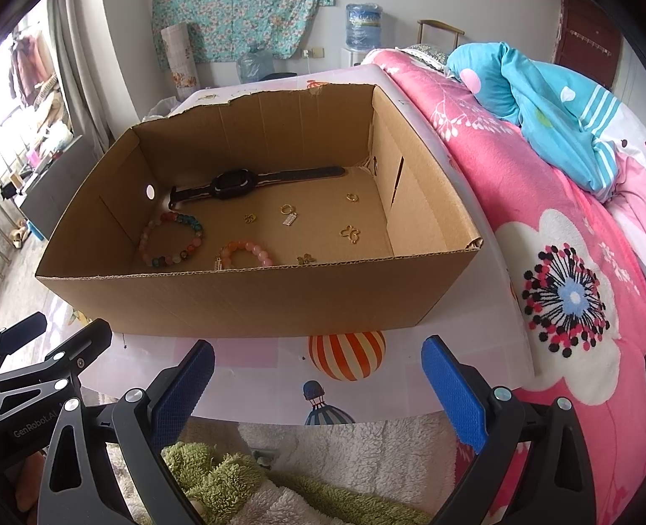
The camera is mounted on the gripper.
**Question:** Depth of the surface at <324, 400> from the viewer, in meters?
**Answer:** It's roughly 0.170 m from the lens.

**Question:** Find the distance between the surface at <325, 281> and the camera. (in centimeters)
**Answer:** 11.7 cm, roughly.

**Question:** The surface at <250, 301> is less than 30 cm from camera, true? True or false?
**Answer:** true

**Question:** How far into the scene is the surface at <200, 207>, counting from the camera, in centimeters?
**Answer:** Roughly 28.0 cm from the viewpoint.

